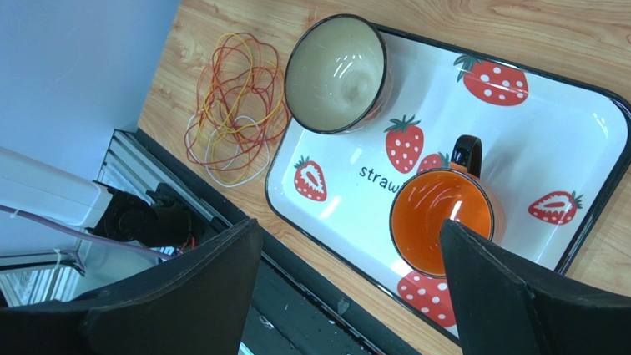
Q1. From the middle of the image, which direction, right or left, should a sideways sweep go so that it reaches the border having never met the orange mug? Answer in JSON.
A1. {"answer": "left"}

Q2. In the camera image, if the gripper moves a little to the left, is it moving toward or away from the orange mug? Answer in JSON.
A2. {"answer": "away from"}

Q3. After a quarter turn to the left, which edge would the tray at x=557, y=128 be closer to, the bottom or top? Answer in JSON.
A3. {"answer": "top"}

